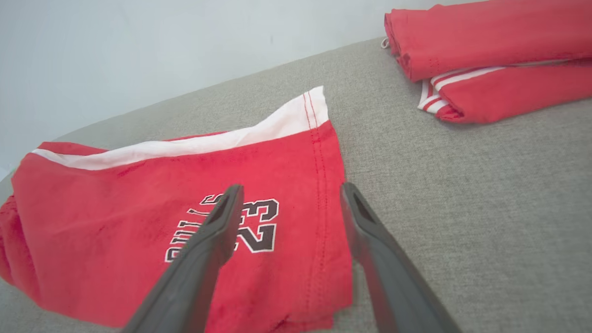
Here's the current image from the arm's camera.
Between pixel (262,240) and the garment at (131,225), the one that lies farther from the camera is the garment at (131,225).
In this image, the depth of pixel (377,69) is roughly 25.8 cm.
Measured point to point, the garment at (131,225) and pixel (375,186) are 17.1 cm apart.
